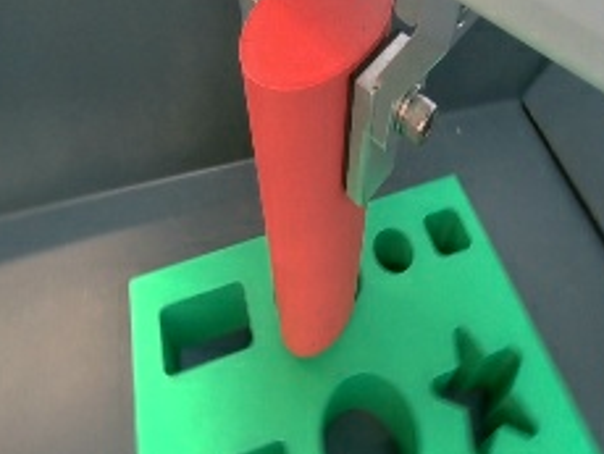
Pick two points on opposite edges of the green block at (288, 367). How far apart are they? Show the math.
Actual size ≈ 23.6 cm
Opposite edges: (135, 367), (555, 367)
Apparent size = 555 − 135 = 420 px
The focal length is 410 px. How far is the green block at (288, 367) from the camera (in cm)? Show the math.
Depth = focal length × actual size ÷ apparent size = 410 × 23.6 ÷ 420 = 23.0 cm
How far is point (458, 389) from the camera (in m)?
0.268
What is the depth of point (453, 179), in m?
0.290
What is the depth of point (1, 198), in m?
0.326
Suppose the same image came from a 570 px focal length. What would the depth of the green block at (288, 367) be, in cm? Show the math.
Depth = focal length × actual size ÷ apparent size = 570 × 23.6 ÷ 420 = 32.0 cm
